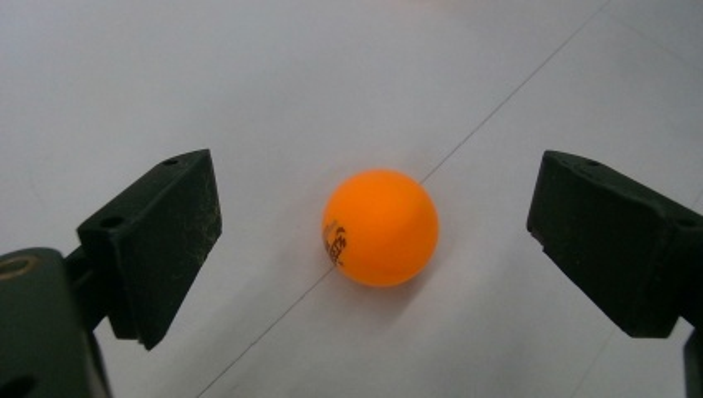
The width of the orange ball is 1.4 inches.
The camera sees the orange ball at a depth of 4.1 inches.
